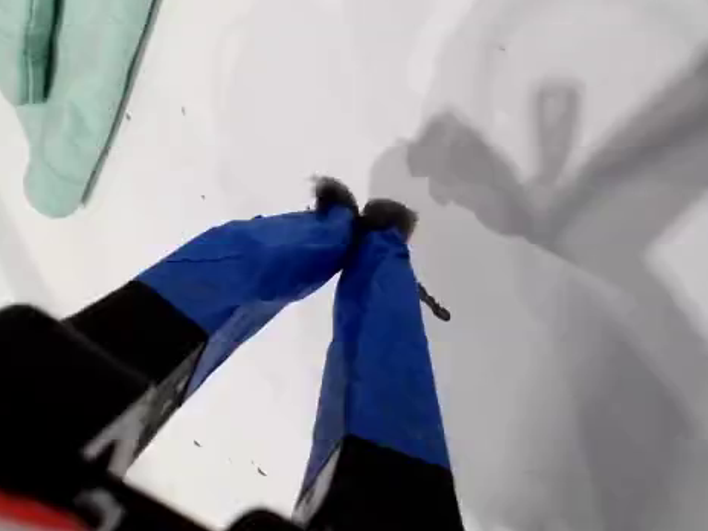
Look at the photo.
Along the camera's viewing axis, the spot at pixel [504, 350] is sixteen centimetres out.
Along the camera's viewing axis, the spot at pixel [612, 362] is fourteen centimetres out.
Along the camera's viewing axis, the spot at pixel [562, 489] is sixteen centimetres out.
